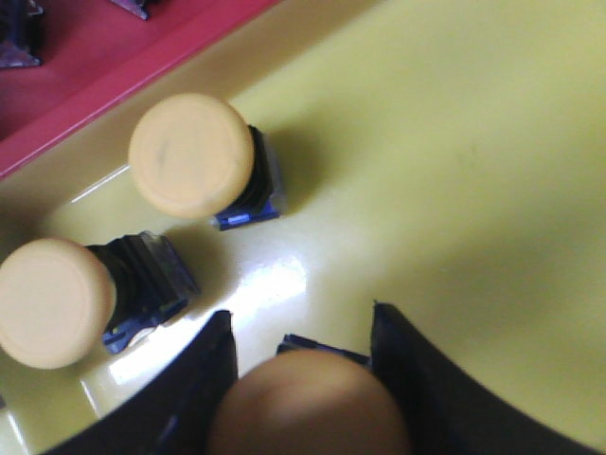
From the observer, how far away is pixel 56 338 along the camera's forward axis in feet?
0.45

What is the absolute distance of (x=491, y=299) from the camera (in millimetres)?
197

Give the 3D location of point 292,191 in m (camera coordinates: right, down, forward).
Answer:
(-0.004, -0.011, 0.211)

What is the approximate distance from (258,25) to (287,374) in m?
0.15

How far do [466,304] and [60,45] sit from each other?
22.7cm

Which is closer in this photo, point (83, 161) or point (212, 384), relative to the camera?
point (212, 384)

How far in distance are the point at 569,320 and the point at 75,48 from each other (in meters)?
0.26

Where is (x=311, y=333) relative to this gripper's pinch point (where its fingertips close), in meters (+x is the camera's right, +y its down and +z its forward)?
(0.002, 0.019, 0.088)

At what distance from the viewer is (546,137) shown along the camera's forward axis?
0.20 meters

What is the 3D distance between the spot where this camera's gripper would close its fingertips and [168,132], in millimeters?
75

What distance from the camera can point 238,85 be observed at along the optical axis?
21.6 cm

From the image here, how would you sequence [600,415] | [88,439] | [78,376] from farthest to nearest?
[78,376] > [600,415] > [88,439]

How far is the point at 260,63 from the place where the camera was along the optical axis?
212mm

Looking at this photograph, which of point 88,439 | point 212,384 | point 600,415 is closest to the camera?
point 88,439

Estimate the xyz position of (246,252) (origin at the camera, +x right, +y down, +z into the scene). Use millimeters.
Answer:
(-24, 16, 211)

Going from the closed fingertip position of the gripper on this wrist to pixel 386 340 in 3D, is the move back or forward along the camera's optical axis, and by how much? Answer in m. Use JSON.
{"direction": "back", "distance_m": 0.019}

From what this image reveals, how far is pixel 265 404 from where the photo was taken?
0.292ft

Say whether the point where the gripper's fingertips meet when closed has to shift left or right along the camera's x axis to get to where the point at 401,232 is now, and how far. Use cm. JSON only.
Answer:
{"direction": "right", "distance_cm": 4.1}

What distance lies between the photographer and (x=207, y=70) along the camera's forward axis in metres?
0.20

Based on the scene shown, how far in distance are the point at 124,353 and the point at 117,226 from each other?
2.30 inches

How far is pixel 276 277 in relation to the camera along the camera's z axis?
8.22 inches

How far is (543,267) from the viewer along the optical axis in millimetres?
195

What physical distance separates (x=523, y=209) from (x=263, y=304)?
0.389 ft

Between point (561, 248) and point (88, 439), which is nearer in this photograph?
point (88, 439)

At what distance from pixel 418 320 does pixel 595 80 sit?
126 mm

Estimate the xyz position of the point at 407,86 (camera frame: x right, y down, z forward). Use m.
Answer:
(0.048, -0.058, 0.208)

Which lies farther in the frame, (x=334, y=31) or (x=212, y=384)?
(x=334, y=31)
